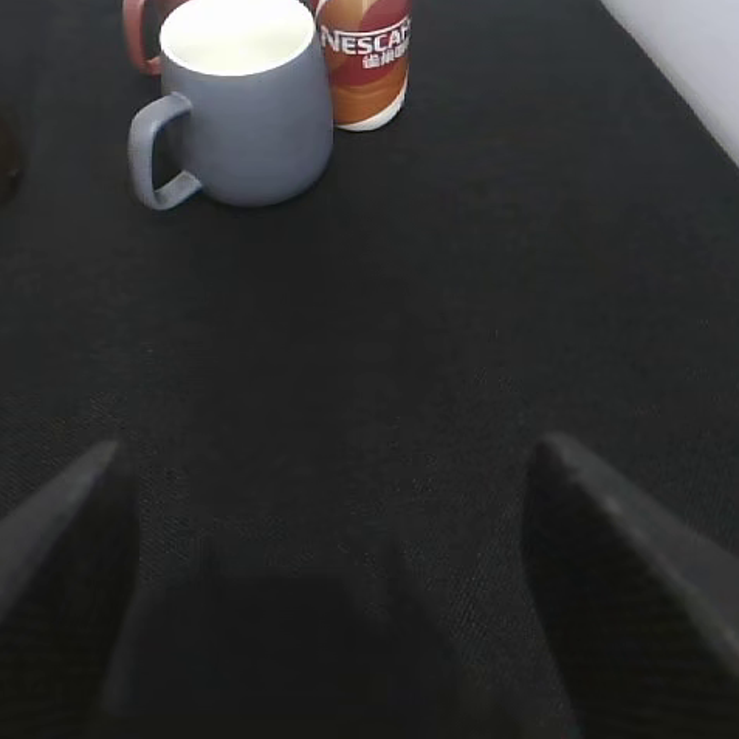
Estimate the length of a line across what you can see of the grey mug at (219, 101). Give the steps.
True size ≈ 8.1 cm
Edge pixels: (150, 104), (330, 97)
Size in pixels = √((330 - 150)² + (104 - 97)²) = 180 px
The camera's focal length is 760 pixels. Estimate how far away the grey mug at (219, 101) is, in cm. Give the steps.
Distance from the camera = focal length × true size / size in pixels = 760 × 8.1 / 180 = 34.2 cm
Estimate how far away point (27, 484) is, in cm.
28.2
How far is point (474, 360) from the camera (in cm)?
30.3
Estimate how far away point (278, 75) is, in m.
0.32
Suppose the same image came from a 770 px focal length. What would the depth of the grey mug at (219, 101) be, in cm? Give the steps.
Distance from the camera = focal length × true size / size in pixels = 770 × 8.1 / 180 = 34.6 cm
